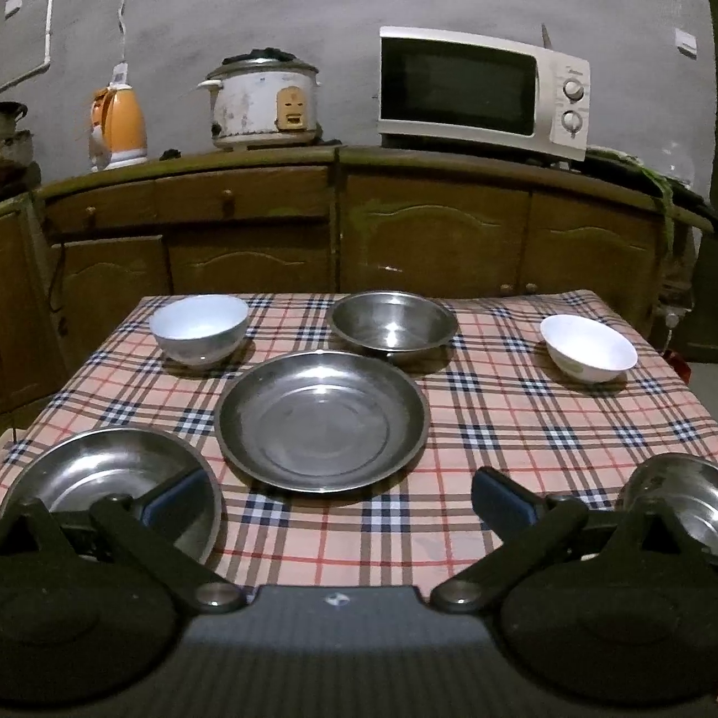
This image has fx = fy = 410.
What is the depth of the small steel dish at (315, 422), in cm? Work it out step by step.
Physical size ~ 20.8 cm
Opposite edges: (216, 433), (428, 409)
Apparent size = sqrt((428 - 216)**2 + (433 - 409)**2) = 213 px
Depth = focal length * physical size / apparent size = 410 * 20.8 / 213 = 40.0 cm
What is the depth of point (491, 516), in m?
0.121
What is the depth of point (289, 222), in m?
0.783
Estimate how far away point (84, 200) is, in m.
0.764
